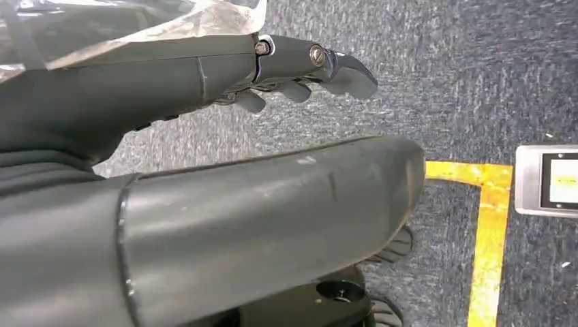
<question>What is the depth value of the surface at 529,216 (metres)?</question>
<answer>Close to 0.493 m.</answer>
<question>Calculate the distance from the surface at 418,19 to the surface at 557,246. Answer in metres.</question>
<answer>It's about 0.473 m.</answer>
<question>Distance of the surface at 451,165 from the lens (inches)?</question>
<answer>I'd say 21.5 in.</answer>
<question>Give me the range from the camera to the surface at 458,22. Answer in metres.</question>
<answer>I'd say 0.538 m.</answer>
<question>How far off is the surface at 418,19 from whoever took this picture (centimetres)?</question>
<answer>About 56.9 cm from the camera.</answer>
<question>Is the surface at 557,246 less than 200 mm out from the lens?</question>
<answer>No</answer>
